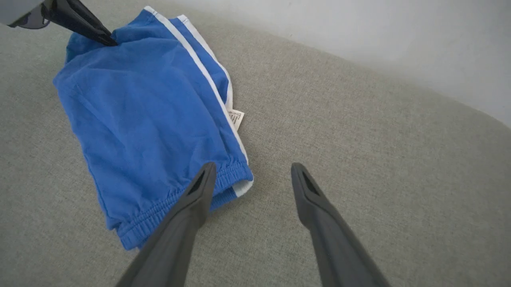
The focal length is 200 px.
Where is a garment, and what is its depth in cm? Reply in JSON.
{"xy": [144, 89], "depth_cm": 21.0}
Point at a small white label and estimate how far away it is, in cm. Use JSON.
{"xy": [236, 114], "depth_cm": 23.2}
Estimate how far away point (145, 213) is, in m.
0.156
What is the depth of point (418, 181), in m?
0.213
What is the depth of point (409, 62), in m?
0.371
